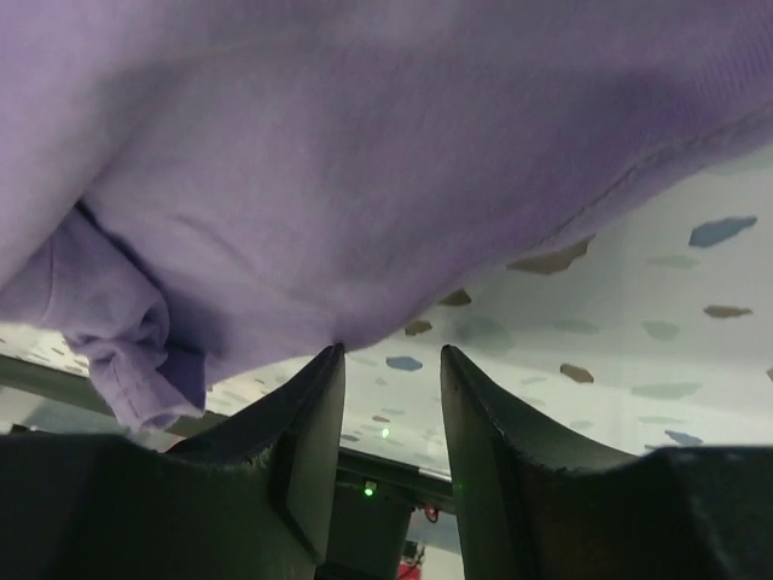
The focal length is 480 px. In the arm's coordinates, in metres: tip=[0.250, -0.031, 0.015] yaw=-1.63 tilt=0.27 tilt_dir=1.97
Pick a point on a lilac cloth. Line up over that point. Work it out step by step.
Lilac cloth: pixel (291, 169)
Where the gripper would land: (396, 336)
Gap right in the picture ~ -0.023 m
Gap up in the picture ~ 0.065 m
Picture right, in the arm's axes = (cos(yaw), sin(yaw)) = (cos(-1.63), sin(-1.63)) = (-0.059, -0.998)
Picture up, in the arm's axes = (-sin(yaw), cos(yaw)) = (0.998, -0.059)
Move = gap right * picture right + gap up * picture up = -0.023 * (-0.059, -0.998) + 0.065 * (0.998, -0.059) = (0.066, 0.019) m
Target = tip + move = (0.250, -0.031) + (0.066, 0.019) = (0.316, -0.012) m
Length of the move = sqrt(0.066**2 + 0.019**2) = 0.069 m
Lined up before the move (within 0.02 m)? 0.069 >= 0.02, so no
